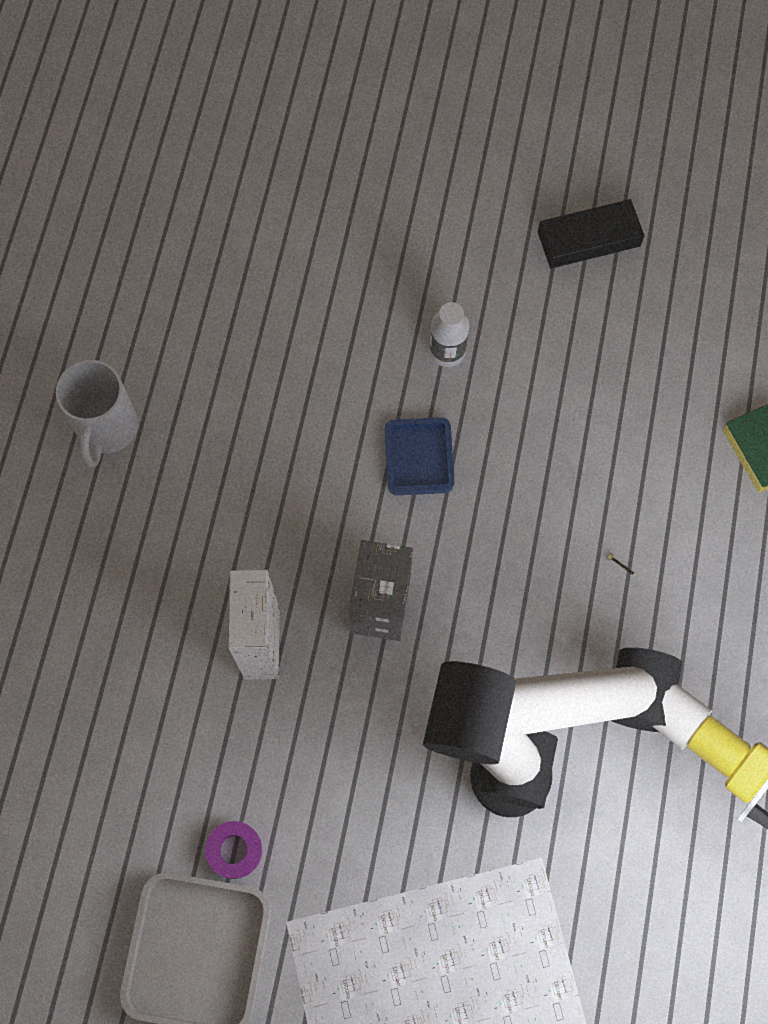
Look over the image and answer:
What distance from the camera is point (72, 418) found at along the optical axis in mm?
1551

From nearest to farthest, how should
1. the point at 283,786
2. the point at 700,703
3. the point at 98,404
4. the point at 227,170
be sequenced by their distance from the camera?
the point at 700,703 < the point at 283,786 < the point at 98,404 < the point at 227,170

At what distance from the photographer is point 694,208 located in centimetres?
176.1

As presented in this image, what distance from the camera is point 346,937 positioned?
1478mm

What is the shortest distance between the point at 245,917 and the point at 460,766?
296 mm

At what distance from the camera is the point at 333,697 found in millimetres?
1560

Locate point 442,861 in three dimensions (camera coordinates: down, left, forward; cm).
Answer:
(39.7, -6.6, 150.3)

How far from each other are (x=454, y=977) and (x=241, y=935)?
0.790 ft

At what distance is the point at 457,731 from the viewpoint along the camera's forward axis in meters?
1.16

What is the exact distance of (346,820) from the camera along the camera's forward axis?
59.72 inches

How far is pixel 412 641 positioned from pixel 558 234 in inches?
22.22

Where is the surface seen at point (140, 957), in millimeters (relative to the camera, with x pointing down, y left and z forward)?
(494, 270, 1468)

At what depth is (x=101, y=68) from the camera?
1.82m

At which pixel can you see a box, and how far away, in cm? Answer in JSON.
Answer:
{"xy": [380, 590], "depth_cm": 147.3}

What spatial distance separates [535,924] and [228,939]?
1.125 ft

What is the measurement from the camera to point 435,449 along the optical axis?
165.2 cm

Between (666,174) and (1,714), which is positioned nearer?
(1,714)

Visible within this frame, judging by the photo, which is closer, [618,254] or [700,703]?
[700,703]
